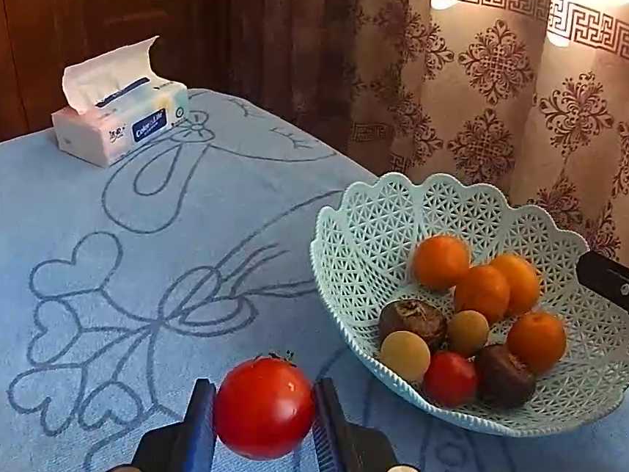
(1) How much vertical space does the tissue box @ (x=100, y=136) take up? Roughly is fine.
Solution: Its top is 2 in up.
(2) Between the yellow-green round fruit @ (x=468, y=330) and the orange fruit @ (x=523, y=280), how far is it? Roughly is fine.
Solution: Looks like 3 in.
